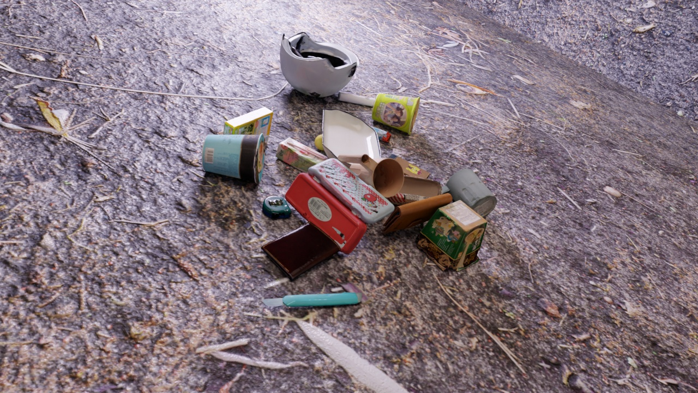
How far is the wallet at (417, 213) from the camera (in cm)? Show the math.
Opposite edges: (386, 219), (452, 201)
True span ≈ 14.5 cm
Span in the image = √((452 − 386)² + (219 − 201)²) = 68 px
Focal length ≈ 500 px
Distance from the camera = focal length × true span ÷ span in the image = 500 × 14.5 ÷ 68 = 106.6 cm
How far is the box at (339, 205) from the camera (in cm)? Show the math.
Opposite edges: (297, 175), (363, 235)
True span ≈ 18.2 cm
Span in the image = √((363 − 297)² + (235 − 175)²) = 89 px
Distance from the camera = focal length × true span ÷ span in the image = 500 × 18.2 ÷ 89 = 102.2 cm
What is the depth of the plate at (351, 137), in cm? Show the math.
Opposite edges: (322, 138), (378, 138)
True span ≈ 14.0 cm
Span in the image = 378 − 322 = 56 px
Distance from the camera = focal length × true span ÷ span in the image = 500 × 14.0 ÷ 56 = 125.0 cm
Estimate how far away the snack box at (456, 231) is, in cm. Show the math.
Opposite edges: (476, 212), (434, 262)
True span ≈ 13.7 cm
Span in the image = √((476 − 434)² + (262 − 212)²) = 65 px
Distance from the camera = focal length × true span ÷ span in the image = 500 × 13.7 ÷ 65 = 105.4 cm
